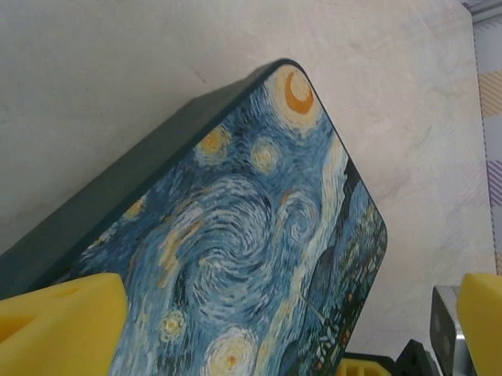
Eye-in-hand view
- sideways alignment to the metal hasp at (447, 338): Right by 8.4 centimetres.
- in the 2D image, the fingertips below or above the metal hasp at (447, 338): Above.
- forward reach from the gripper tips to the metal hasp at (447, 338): 6.0 centimetres.
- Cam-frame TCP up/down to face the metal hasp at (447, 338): Down.
